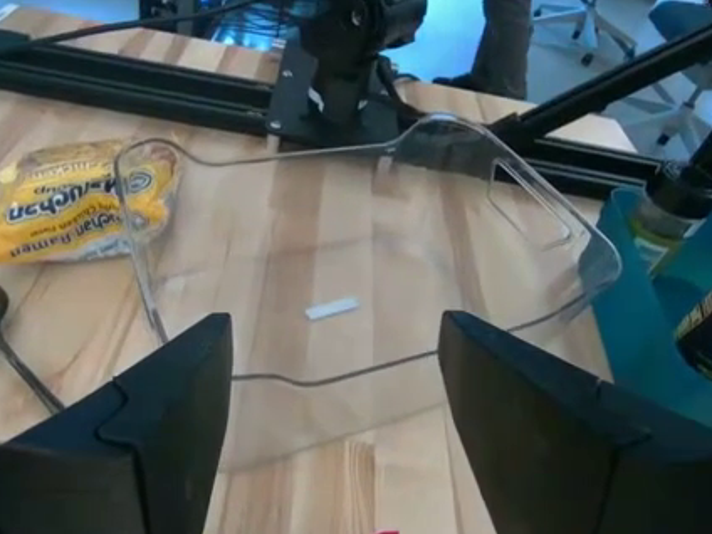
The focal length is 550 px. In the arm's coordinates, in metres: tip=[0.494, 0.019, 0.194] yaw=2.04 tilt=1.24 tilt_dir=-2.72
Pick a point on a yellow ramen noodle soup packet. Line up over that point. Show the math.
Yellow ramen noodle soup packet: at (54, 222)
Spot straight below the gripper: below the image
Gap right in the image ≈ -0.146 m
Gap up in the image ≈ 0.200 m
Image right, in the arm's axes = (cos(yaw), sin(yaw)) = (cos(2.04), sin(2.04)) = (-0.452, 0.892)
Image up, in the arm's axes = (-sin(yaw), cos(yaw)) = (-0.892, -0.452)
Move = gap right × image right + gap up × image up = -0.146 × (-0.452, 0.892) + 0.200 × (-0.892, -0.452) = (-0.112, -0.221) m
New position = tip + move = (0.494, 0.019) + (-0.112, -0.221) = (0.382, -0.202) m
Distance to move = √((-0.112)² + (-0.221)²) = 0.248 m
Lined up to begin with (within 0.02 m)? 0.248 ≥ 0.02, so no
